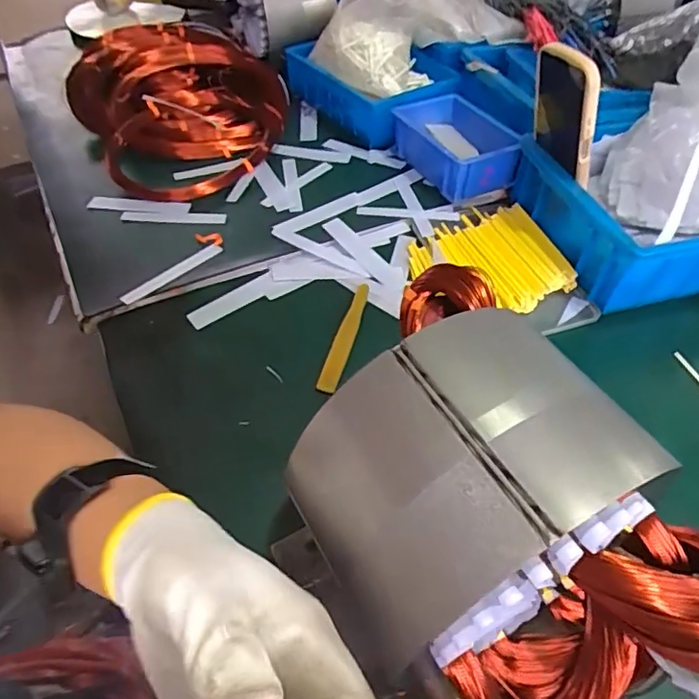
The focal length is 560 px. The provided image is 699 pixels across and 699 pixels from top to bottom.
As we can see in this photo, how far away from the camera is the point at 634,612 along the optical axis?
22.7cm

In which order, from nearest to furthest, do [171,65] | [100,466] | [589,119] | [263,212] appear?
[100,466] → [589,119] → [263,212] → [171,65]

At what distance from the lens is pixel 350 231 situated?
592 mm

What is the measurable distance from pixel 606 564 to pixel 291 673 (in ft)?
0.439

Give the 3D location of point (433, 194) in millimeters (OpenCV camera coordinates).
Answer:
(95, -176, 631)

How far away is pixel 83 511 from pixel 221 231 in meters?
0.358

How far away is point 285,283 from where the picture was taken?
21.47 inches

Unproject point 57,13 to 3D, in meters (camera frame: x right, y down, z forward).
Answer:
(-0.520, -0.597, 0.988)

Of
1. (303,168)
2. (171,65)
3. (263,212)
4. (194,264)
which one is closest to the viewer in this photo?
(194,264)

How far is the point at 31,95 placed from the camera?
2.675 ft

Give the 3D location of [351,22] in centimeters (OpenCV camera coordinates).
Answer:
(0.2, -39.7, 67.3)

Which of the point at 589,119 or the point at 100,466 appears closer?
the point at 100,466

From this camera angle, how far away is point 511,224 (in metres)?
0.594

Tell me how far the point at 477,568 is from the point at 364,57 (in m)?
0.660

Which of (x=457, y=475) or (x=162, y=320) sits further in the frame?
(x=162, y=320)

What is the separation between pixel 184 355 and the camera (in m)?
0.493

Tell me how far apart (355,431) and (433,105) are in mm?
563

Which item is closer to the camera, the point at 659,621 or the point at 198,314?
the point at 659,621

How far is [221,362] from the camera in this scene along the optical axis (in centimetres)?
48.7

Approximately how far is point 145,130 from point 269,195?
0.208 m

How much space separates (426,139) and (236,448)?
428mm

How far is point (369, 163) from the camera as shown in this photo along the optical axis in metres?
0.682

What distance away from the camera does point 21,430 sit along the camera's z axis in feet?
1.172
